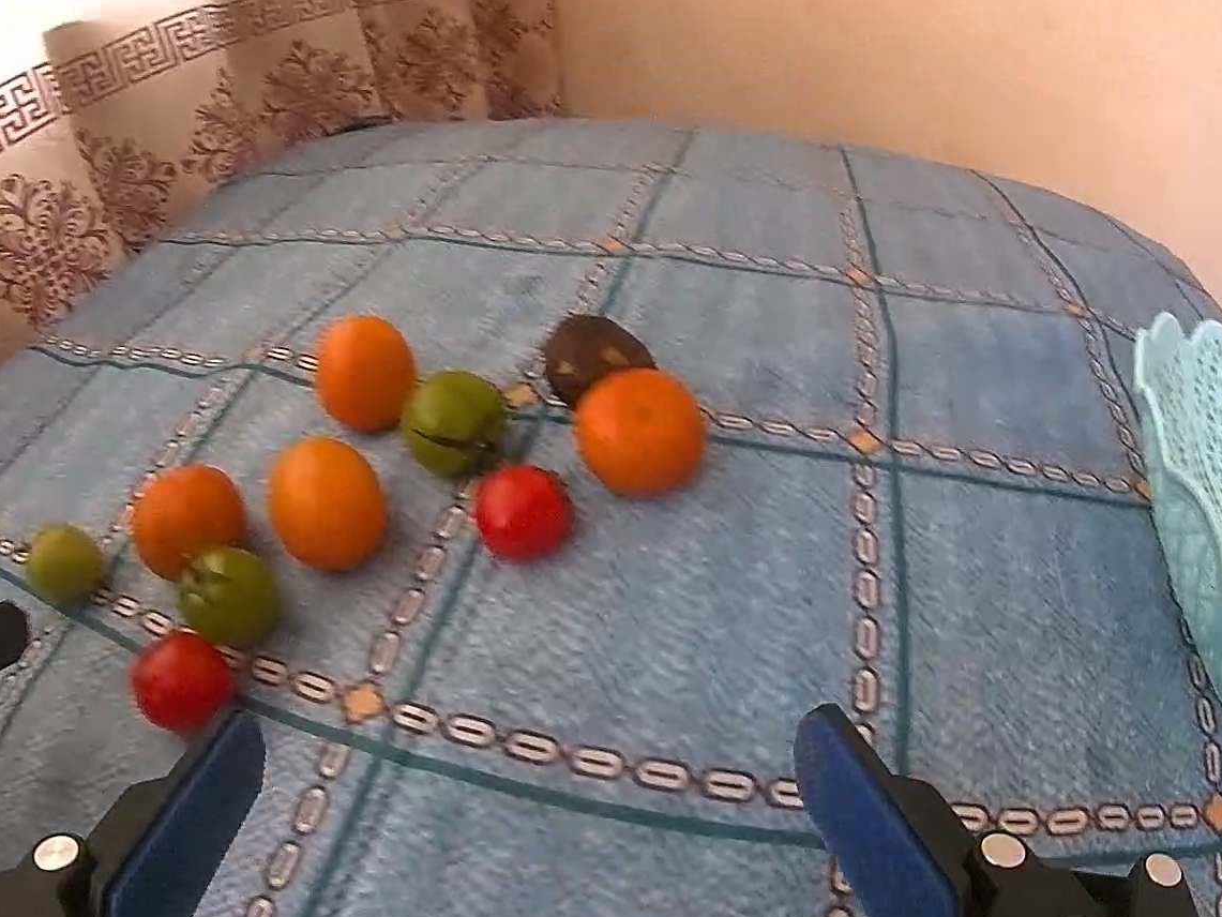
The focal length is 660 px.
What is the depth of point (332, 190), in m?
0.421
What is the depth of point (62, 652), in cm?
18.1
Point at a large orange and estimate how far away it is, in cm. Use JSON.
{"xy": [186, 510], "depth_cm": 18.0}
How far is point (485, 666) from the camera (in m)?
0.170
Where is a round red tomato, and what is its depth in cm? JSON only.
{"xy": [519, 500], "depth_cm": 18.2}
